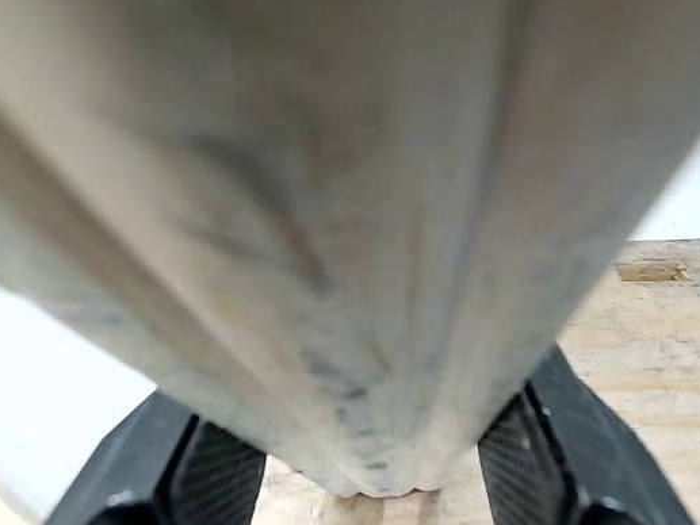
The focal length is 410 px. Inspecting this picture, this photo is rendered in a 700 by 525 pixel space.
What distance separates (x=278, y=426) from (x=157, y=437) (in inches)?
0.68

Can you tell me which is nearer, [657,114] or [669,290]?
[657,114]

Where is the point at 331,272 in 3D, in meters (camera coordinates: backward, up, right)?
(-0.043, -0.001, -0.002)

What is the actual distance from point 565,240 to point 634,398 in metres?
0.119

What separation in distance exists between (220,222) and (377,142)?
0.054ft

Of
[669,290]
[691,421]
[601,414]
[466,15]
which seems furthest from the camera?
[669,290]

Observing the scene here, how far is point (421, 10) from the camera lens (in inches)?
1.21

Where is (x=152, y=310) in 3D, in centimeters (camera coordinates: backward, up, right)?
(-4.7, -0.5, -2.2)

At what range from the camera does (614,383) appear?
0.422ft

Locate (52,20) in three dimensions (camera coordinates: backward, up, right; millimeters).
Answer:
(-34, 18, -22)

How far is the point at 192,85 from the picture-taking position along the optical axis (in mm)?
34

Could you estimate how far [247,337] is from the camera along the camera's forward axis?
0.168 feet

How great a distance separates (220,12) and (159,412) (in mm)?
56

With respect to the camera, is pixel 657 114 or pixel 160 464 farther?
pixel 160 464

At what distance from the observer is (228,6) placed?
1.27 inches

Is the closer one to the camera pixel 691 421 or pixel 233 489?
pixel 233 489

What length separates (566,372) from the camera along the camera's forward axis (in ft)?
0.201

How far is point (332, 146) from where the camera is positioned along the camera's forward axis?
0.116 feet

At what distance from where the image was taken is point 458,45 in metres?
0.031

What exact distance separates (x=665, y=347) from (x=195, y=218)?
0.163 m

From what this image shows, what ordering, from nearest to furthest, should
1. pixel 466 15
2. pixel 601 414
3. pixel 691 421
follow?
pixel 466 15 < pixel 601 414 < pixel 691 421

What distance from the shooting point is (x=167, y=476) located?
5.6 centimetres
